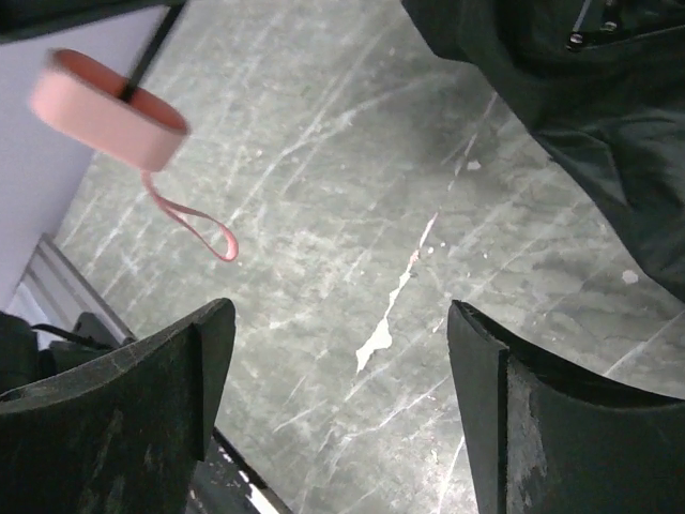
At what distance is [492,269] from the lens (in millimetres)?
269

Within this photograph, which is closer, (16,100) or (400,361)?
(400,361)

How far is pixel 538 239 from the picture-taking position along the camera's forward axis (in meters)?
0.258

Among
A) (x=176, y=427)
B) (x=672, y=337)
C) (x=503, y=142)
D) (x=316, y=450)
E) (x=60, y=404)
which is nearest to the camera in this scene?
(x=60, y=404)

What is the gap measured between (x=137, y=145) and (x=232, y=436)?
9.61 inches

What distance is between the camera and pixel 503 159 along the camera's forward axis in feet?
0.925

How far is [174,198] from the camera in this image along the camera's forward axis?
0.480 m

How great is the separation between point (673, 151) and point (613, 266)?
61 mm

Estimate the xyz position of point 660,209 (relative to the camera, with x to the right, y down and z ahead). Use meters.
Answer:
(0.150, -0.022, 0.211)

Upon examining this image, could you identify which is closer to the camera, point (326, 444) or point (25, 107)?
point (326, 444)

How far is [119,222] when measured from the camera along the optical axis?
0.534 m

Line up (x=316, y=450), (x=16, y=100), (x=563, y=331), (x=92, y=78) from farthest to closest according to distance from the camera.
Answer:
(x=16, y=100) > (x=316, y=450) > (x=563, y=331) > (x=92, y=78)

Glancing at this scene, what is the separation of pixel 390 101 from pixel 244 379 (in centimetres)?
23.9

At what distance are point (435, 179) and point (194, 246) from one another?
24.4 centimetres

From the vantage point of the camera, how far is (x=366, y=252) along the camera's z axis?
12.77 inches

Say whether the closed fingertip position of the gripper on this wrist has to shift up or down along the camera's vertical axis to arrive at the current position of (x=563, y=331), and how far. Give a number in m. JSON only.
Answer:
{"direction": "down", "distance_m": 0.021}

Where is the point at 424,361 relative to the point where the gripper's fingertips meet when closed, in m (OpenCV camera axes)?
(0.050, 0.045, 0.130)

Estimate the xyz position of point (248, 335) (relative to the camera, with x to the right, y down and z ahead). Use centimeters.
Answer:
(-7.3, 6.2, 36.9)

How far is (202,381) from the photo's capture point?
4.73 inches

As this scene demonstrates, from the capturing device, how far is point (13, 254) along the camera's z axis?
624mm

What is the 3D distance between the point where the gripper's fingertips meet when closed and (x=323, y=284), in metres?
0.190

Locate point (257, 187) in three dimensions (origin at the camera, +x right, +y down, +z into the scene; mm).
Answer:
(-74, -60, 409)

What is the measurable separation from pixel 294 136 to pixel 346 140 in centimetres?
5.8

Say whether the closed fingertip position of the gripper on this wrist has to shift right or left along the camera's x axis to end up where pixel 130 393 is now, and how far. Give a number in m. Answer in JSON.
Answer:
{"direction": "left", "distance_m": 0.037}

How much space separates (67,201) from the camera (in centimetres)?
64.1

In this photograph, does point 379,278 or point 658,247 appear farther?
point 379,278

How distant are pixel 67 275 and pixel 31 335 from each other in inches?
8.30
